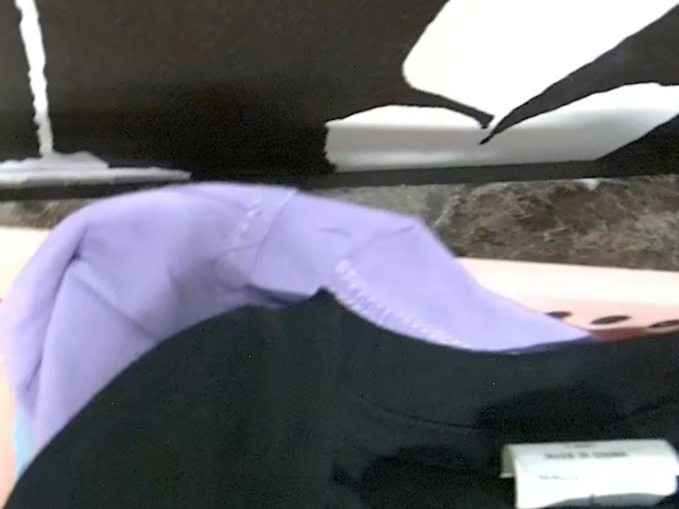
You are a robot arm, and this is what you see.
**Pick the nearer of the lilac shirt located at (175, 251) and the spot at (105, 163). Tell me briefly.**
The lilac shirt located at (175, 251).

**Pick the nearer of the spot at (606, 304) and the spot at (377, 136). Tell me briefly.**
The spot at (606, 304).

**Pick the nearer of the spot at (343, 248) and the spot at (38, 362). Tell me briefly.**
The spot at (38, 362).

**What's the z-distance of the spot at (357, 351) from the camera? Use mm. Answer in a sentence.**
It's about 137 millimetres away.

**What's the camera depth reading for the spot at (300, 260)? Use mm. Tell me briefly.**
Roughly 129 millimetres.

